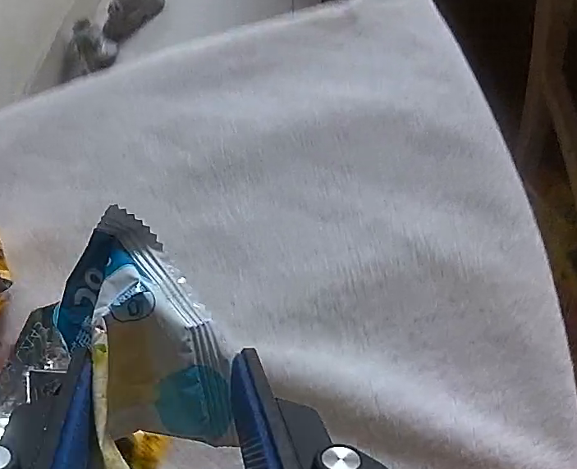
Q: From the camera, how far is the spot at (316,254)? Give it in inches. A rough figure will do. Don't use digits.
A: Ten inches
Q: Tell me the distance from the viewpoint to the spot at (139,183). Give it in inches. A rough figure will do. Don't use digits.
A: Eleven inches
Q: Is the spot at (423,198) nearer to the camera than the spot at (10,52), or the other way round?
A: The spot at (423,198)
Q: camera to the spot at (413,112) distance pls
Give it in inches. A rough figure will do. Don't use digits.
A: Eleven inches
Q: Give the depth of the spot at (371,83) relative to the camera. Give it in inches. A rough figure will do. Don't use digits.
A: Eleven inches
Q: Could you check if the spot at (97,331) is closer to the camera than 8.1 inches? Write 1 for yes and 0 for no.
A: 1
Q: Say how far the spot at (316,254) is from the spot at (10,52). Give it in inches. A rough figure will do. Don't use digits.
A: Forty-two inches
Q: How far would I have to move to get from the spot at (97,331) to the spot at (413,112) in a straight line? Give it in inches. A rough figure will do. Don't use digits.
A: Nine inches
